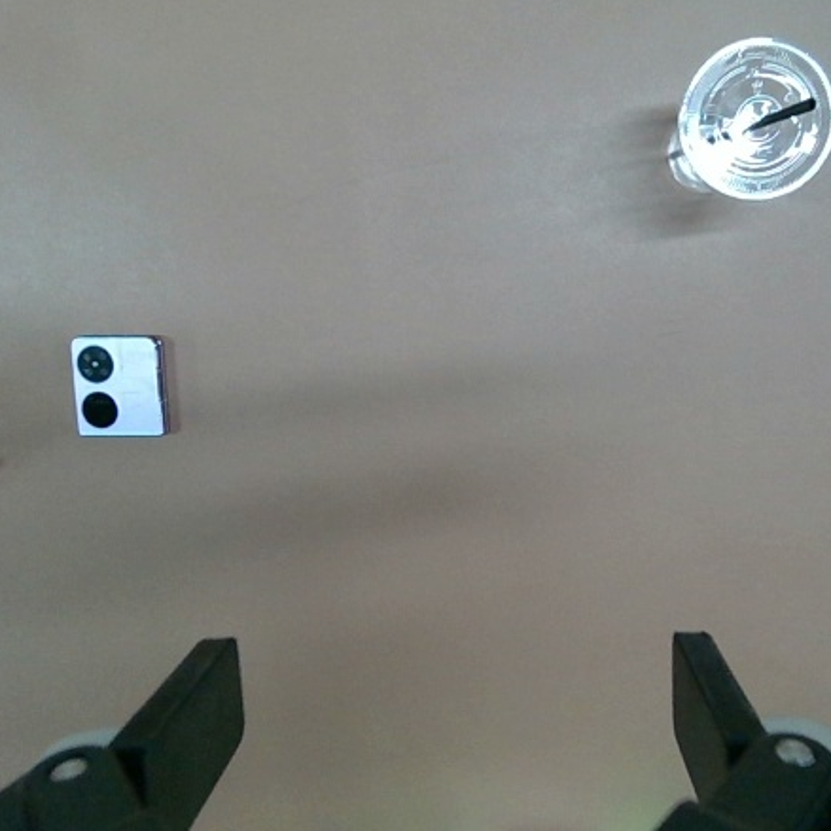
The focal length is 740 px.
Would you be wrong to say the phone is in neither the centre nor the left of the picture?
Yes
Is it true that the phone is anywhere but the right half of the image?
Yes
